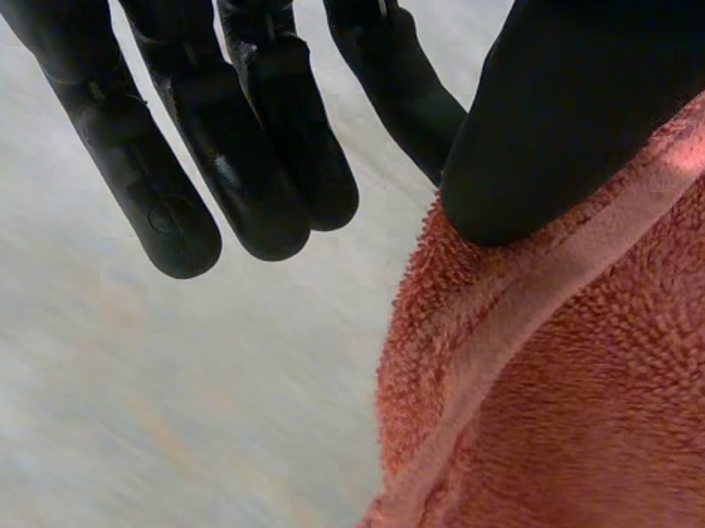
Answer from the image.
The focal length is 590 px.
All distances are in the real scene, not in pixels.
the point at (357, 443) to the point at (306, 264) straight line: 17.9 centimetres
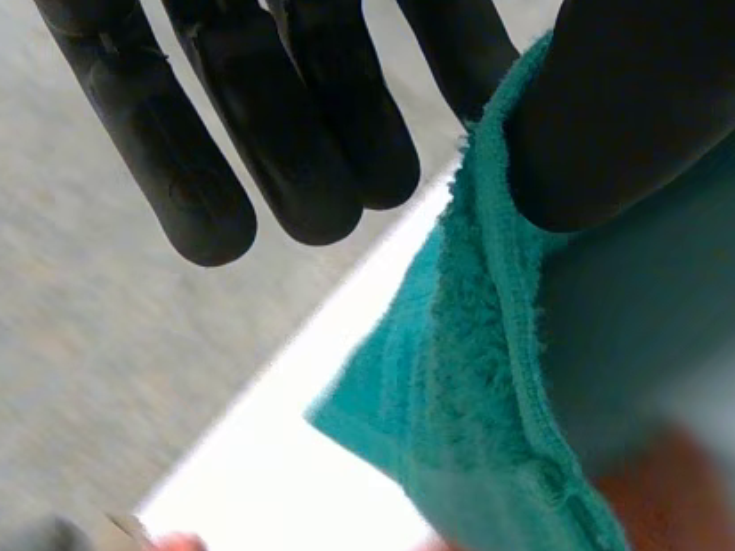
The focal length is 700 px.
the point at (27, 463) to the point at (25, 372) straight line: 7.5 centimetres
